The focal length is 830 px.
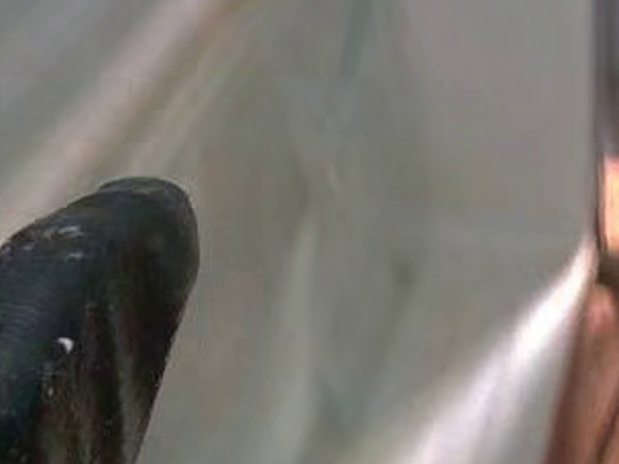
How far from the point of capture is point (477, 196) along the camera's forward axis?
0.395m

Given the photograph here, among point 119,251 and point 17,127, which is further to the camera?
point 17,127

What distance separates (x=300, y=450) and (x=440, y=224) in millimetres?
135

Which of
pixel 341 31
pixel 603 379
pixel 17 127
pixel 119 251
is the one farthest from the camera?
pixel 603 379

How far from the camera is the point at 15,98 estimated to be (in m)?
0.170

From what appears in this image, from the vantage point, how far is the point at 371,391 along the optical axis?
37.6cm

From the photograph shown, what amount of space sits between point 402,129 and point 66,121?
0.695 feet

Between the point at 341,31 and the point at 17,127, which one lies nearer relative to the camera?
the point at 17,127

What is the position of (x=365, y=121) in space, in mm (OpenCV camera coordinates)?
(22, -43, 320)

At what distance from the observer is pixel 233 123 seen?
22.9 centimetres

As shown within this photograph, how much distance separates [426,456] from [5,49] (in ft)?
0.819

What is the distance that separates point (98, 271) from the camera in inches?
2.99

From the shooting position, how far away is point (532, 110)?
338 mm

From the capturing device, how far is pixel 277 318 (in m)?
0.294

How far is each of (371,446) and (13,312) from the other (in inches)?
12.23

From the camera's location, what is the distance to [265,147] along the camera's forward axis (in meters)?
0.251

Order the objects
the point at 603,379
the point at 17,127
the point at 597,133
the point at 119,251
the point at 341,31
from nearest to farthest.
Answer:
the point at 119,251 → the point at 17,127 → the point at 341,31 → the point at 597,133 → the point at 603,379

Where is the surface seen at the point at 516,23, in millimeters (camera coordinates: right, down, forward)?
(78, -79, 301)

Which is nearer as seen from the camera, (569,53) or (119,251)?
(119,251)

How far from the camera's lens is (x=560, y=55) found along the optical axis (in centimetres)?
30.8

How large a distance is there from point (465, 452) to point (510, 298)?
79 mm

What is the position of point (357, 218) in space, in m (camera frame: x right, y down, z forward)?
(0.020, -0.006, 0.340)

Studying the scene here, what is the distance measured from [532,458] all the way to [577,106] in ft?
0.493
